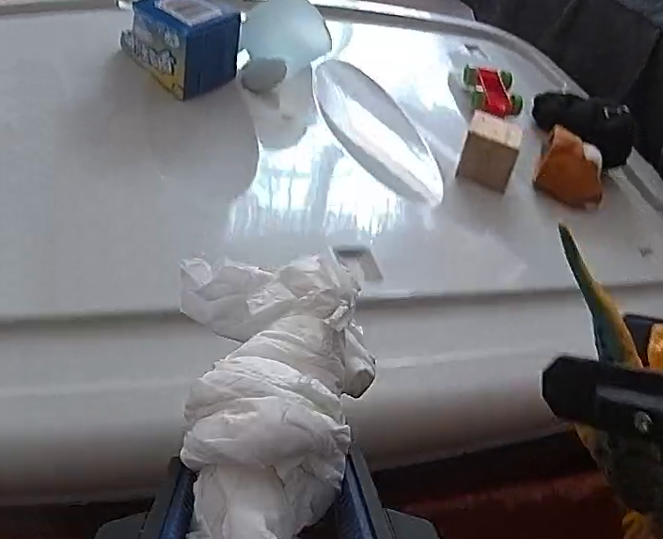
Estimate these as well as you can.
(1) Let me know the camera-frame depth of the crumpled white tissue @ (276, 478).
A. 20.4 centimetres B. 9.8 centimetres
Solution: B.
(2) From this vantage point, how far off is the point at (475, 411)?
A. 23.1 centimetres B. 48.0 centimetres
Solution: A.
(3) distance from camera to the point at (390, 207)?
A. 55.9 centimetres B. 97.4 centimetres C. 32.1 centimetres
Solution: C.
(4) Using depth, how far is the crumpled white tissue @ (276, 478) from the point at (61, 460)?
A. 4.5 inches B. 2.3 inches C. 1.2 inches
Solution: A.
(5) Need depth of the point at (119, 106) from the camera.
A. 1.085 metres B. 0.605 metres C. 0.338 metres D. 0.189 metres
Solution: C.
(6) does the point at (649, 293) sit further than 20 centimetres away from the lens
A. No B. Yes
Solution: B.
